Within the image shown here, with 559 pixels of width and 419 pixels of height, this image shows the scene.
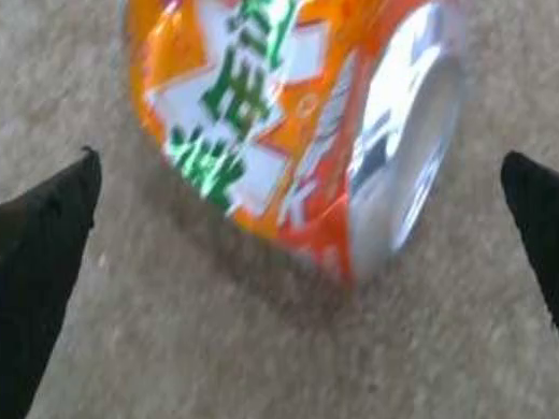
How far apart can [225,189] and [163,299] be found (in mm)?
42

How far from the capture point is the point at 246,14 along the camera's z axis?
0.17 meters

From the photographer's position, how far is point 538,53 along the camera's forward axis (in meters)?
0.19

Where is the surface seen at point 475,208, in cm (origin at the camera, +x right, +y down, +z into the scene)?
(6.6, 0.0, 17.8)

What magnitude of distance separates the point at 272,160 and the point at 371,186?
0.110 feet

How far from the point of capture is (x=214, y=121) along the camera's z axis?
0.16m

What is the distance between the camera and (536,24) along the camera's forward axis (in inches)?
7.75

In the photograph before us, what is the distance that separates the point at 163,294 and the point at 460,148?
4.35 inches

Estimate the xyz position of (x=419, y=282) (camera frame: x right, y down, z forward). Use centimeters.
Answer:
(4.5, 1.8, 17.3)

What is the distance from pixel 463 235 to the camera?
0.575 ft

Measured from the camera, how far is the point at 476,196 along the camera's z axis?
0.587 ft

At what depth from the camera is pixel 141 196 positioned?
0.19 meters

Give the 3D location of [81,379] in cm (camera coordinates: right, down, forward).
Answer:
(-6.7, 4.3, 17.6)

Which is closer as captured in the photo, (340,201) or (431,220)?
(340,201)

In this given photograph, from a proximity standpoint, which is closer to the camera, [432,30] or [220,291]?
[432,30]

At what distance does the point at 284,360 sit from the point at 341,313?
0.02m

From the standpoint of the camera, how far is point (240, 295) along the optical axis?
0.585 ft

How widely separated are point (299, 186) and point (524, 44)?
0.343 ft

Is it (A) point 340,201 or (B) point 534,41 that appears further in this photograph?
(B) point 534,41

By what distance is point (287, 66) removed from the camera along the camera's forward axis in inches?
6.54

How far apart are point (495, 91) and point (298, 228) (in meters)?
0.09
